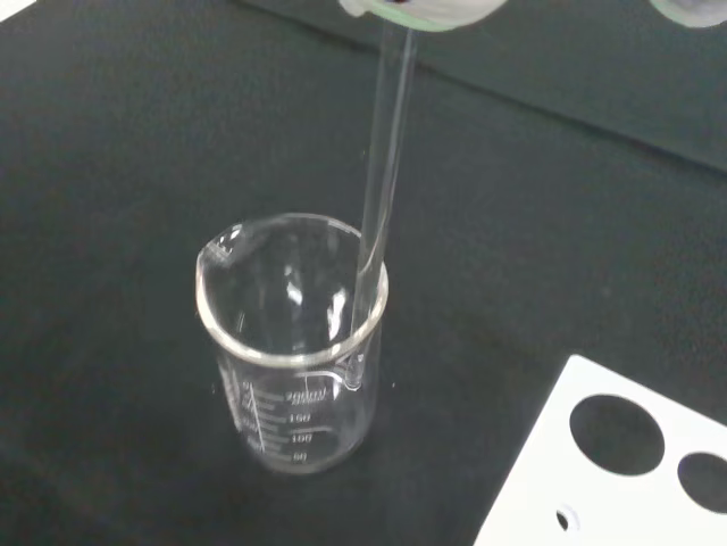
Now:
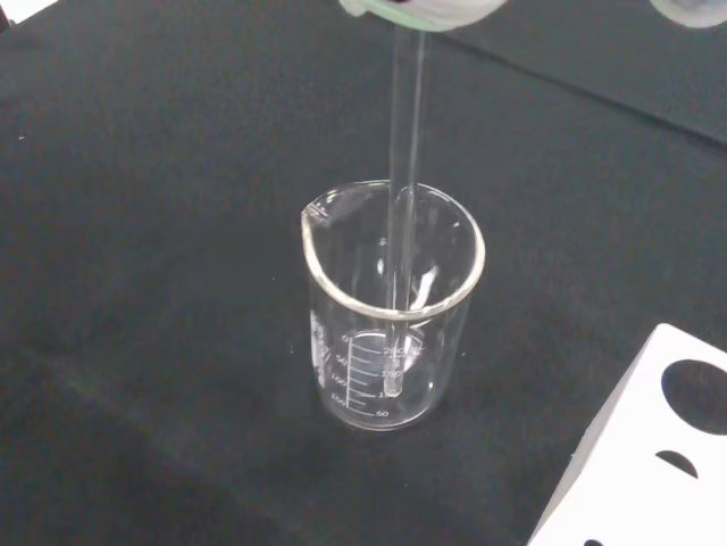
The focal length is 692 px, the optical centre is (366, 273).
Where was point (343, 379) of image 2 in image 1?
[254, 425]
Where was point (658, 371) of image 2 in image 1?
[567, 410]
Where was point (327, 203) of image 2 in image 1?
[230, 239]
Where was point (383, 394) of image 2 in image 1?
[295, 438]
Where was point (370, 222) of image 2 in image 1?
[275, 258]
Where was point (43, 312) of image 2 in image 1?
out of view
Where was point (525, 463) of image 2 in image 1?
[453, 498]
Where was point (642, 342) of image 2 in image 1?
hidden
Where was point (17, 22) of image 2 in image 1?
out of view
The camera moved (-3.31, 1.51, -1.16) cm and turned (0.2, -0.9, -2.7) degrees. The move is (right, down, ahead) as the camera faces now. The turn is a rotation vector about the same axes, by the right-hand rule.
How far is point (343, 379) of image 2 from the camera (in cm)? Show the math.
Same point in image 1: (254, 425)
Lens distortion: small
Without the rotation = (254, 425) rotated by (-0.2, 0.9, 2.7) degrees = (258, 422)
Disparity in x = 258 - 343 = -85 px
Pixels from centre = 258 - 366 = -108 px
Depth = (focal length * move right - pixels from centre * move ahead) / disparity = (692 * (-3.31) - (-108) * (-1.16)) / (-85) = (-2290.52 - 125.28) / (-85) = -2415.8 / (-85) = 28.4 cm
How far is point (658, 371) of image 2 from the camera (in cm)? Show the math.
Same point in image 1: (567, 410)
Lens distortion: small
Without the rotation = (567, 410) rotated by (-0.2, 0.9, 2.7) degrees = (572, 423)
Disparity in x = 572 - 658 = -86 px
Pixels from centre = 572 - 366 = 206 px
Depth = (focal length * move right - pixels from centre * move ahead) / disparity = (692 * (-3.31) - 206 * (-1.16)) / (-86) = (-2290.52 - (-238.96)) / (-86) = -2051.56 / (-86) = 23.9 cm
